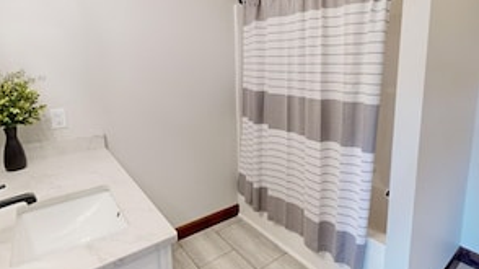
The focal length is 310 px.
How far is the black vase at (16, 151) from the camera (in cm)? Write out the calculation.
Edges: (10, 125), (16, 171)
True size ≈ 21.5 cm
Size in pixels = √((16 − 10)² + (171 − 125)²) = 46 px
Depth = focal length × true size ÷ size in pixels = 310 × 21.5 ÷ 46 = 144.9 cm
